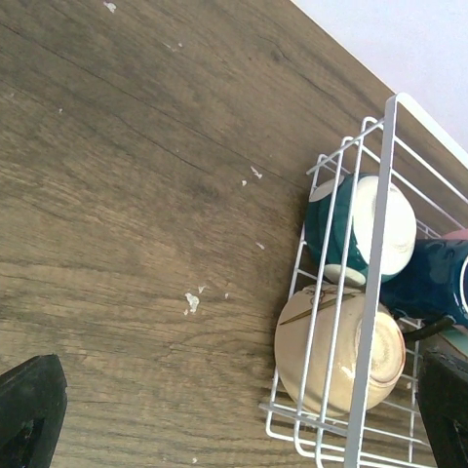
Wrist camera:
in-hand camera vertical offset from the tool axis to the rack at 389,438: Down by 291 mm.
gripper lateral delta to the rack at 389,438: Right by 159 mm.
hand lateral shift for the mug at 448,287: Right by 190 mm.
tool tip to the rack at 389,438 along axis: 204 mm.
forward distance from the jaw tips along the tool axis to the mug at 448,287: 223 mm.
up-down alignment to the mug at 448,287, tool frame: Down by 115 mm.
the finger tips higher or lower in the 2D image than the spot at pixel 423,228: Lower.
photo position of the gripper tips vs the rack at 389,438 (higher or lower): Higher.
